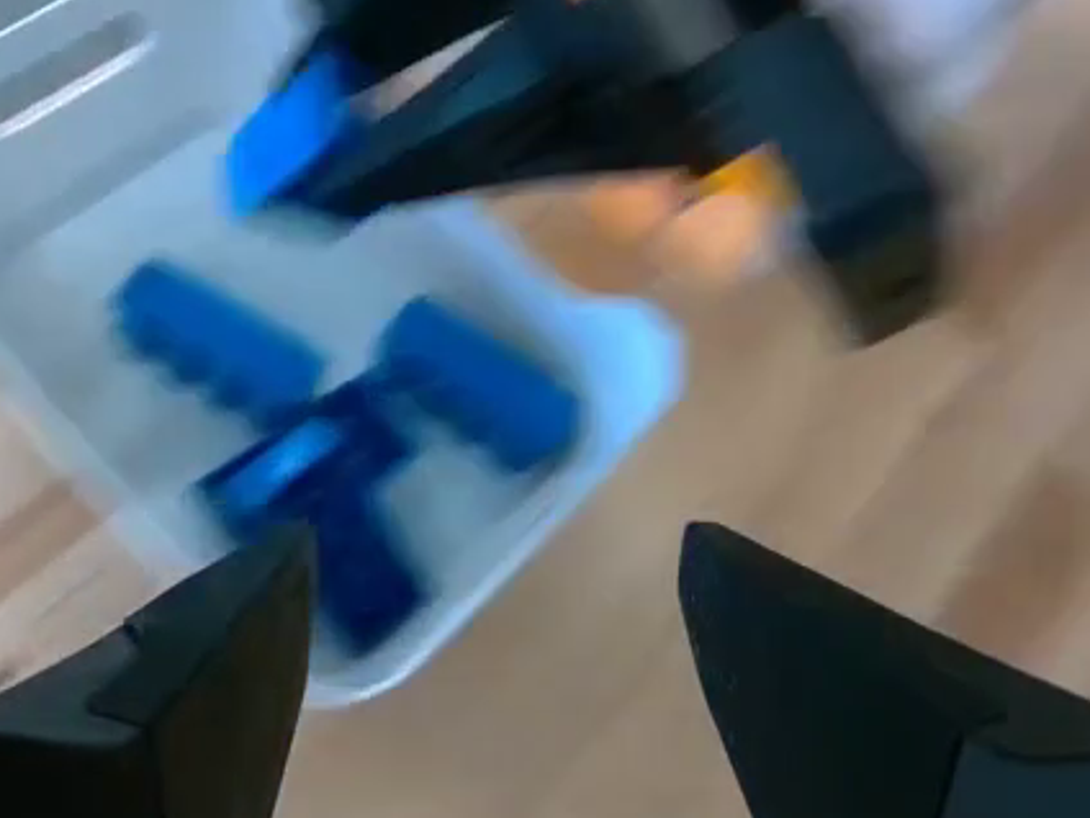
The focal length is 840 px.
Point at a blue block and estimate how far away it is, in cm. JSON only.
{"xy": [469, 376], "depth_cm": 26.1}
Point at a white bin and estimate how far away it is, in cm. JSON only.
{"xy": [24, 176], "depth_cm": 26.3}
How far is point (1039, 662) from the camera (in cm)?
29.9
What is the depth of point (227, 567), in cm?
9.0
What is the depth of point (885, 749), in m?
0.067
